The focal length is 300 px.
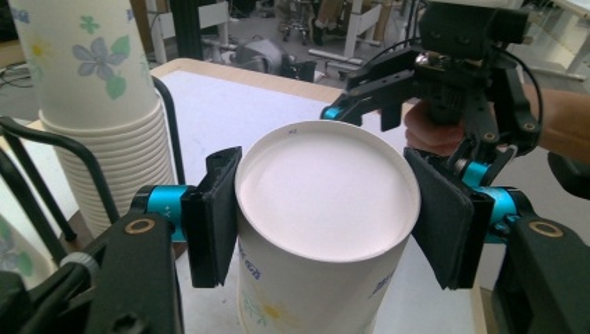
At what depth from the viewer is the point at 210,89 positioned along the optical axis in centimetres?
53.0

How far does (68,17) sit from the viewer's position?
0.15 m

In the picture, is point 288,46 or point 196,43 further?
point 288,46

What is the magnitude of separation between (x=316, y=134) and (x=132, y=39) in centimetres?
13.5

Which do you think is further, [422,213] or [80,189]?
[80,189]

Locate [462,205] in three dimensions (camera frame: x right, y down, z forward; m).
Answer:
(0.041, 0.010, 0.073)

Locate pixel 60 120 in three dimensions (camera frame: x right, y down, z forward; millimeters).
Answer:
(-136, -26, 174)

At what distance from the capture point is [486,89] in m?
0.20

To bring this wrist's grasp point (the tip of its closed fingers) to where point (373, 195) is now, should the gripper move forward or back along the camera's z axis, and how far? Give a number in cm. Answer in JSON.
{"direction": "back", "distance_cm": 2.1}

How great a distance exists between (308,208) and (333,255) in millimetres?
16

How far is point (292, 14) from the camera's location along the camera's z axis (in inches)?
132.50

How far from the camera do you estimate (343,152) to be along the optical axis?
0.11 metres

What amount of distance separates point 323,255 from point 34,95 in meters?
2.25

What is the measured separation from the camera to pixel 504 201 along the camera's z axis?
80mm

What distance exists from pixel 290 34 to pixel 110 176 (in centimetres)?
332.0

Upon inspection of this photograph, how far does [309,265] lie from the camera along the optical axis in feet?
0.24

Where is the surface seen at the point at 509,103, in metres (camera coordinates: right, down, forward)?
(0.128, -0.037, 0.177)

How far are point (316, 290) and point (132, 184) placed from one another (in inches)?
6.93

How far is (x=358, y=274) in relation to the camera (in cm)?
7.7

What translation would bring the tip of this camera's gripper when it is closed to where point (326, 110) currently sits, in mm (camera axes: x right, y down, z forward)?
(13, -47, 111)

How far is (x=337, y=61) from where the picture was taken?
2597 millimetres

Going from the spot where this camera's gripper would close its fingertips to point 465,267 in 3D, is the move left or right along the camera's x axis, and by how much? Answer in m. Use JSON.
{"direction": "right", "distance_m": 0.033}

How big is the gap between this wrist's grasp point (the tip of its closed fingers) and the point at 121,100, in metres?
0.14

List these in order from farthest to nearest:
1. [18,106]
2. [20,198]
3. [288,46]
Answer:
[288,46] → [18,106] → [20,198]

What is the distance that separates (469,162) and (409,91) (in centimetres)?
7.7

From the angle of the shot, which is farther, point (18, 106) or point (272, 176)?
point (18, 106)

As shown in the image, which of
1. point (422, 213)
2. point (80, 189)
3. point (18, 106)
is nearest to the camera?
point (422, 213)
